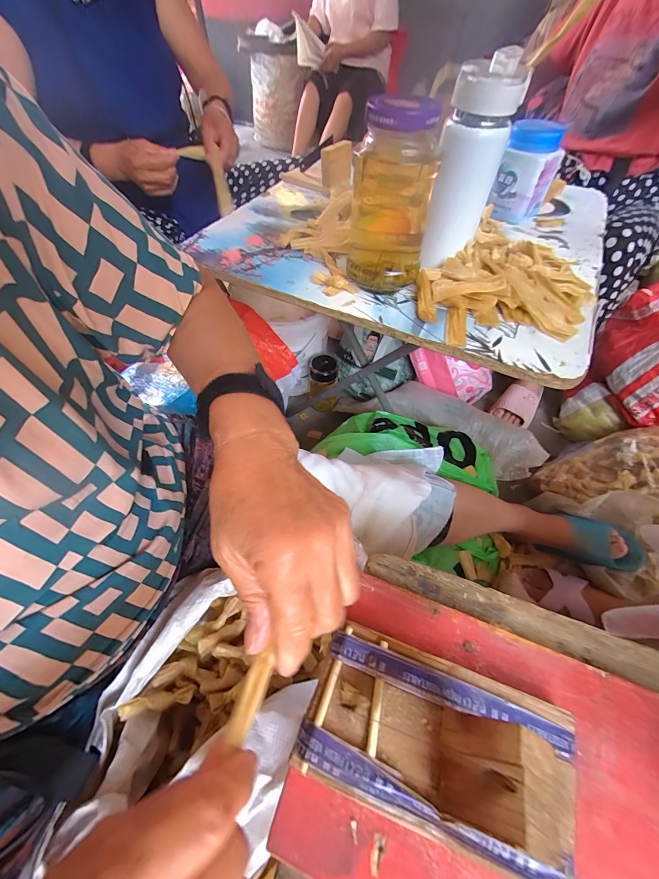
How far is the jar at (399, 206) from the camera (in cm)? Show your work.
Endpoints: (401, 97), (385, 293)
Physical span: about 22.9 cm
Apparent span = sqrt((401 - 385)^2 + (293 - 97)^2) = 197 px
Focal length: about 330 px
Depth = focal length * physical span / apparent span = 330 * 22.9 / 197 = 38.4 cm
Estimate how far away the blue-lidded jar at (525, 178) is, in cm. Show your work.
Endpoints: (545, 120), (510, 223)
Physical span: about 18.0 cm
Apparent span = sqrt((545 - 510)^2 + (223 - 120)^2) = 109 px
Depth = focal length * physical span / apparent span = 330 * 18.0 / 109 = 54.5 cm
